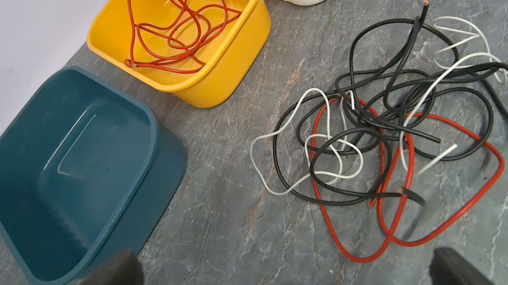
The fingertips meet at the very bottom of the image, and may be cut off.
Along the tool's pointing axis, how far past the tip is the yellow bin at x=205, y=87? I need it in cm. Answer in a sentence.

The approach depth from the fingertips to the yellow bin at x=205, y=87 is about 21.4 centimeters.

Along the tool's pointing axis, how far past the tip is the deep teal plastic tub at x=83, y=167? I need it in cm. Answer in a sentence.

The approach depth from the fingertips to the deep teal plastic tub at x=83, y=167 is about 24.3 centimeters.

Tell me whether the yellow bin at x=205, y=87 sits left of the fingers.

Yes.

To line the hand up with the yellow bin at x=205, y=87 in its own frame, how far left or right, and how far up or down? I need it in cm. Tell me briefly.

Move 7.2 centimeters to the left and 3.6 centimeters down.

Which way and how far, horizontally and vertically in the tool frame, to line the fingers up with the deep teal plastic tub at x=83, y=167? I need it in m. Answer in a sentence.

It's 0.247 meters to the left and 0.153 meters down in the gripper's frame.

